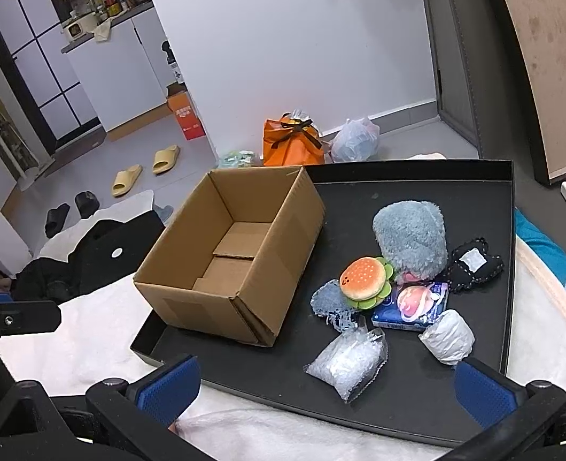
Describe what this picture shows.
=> An open cardboard box sits beside a burger-shaped toy, a fluffy blue-grey item, a blue pack and other small things, with gripper jaws at the bottom edge and a room behind.
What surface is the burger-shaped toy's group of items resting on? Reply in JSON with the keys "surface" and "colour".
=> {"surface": "tray", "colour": "black"}
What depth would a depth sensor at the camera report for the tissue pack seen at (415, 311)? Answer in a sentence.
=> The tissue pack seen at (415, 311) appears at a camera distance of 37.3 cm.
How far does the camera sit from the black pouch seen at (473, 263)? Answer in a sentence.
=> The black pouch seen at (473, 263) sits 38.5 cm from the camera.
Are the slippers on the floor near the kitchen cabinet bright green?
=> No, the slippers near the kitchen cabinet are yellow.
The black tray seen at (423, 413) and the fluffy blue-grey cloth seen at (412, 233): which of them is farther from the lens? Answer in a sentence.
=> As for the black tray seen at (423, 413) and the fluffy blue-grey cloth seen at (412, 233), the farther away is the fluffy blue-grey cloth.
